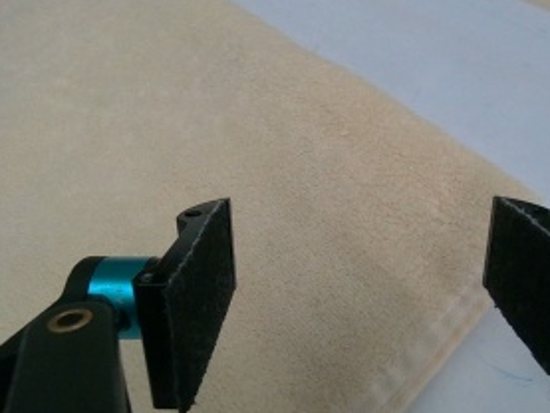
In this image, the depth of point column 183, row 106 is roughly 21 centimeters.
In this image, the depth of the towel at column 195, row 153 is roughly 19 centimeters.
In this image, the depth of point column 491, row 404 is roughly 14 centimeters.
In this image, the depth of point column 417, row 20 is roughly 26 centimeters.
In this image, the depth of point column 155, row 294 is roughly 7 centimeters.
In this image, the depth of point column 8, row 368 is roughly 7 centimeters.
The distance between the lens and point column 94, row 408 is 5 centimeters.
